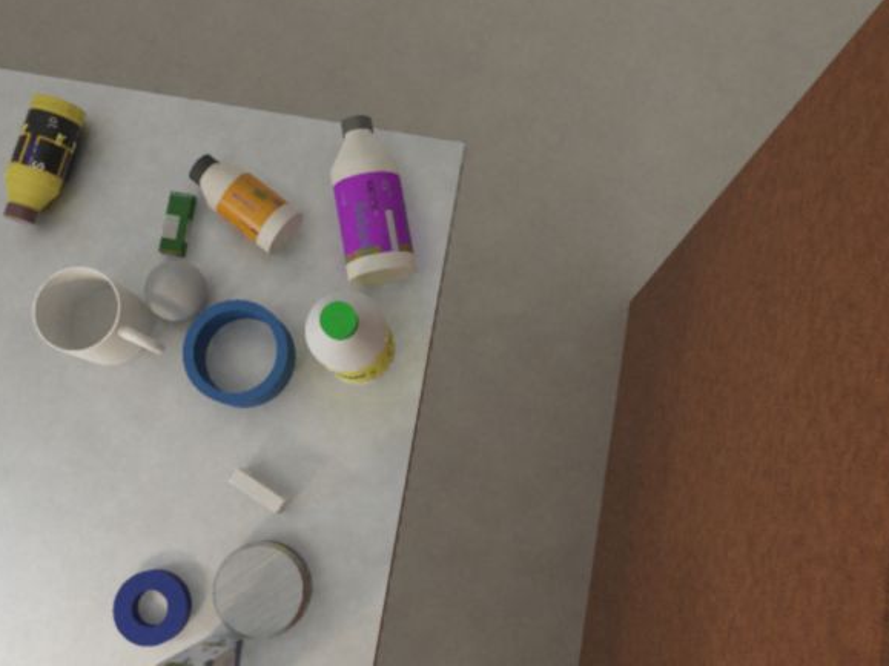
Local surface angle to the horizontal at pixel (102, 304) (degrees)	0°
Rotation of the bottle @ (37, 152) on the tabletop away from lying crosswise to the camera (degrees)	75°
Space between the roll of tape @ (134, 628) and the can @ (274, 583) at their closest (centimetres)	2.6 centimeters
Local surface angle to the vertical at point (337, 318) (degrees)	90°
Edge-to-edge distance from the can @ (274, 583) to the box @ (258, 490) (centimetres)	2.6 centimeters
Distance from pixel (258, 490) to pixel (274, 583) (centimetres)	8.3 centimeters
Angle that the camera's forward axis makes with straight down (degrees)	9°
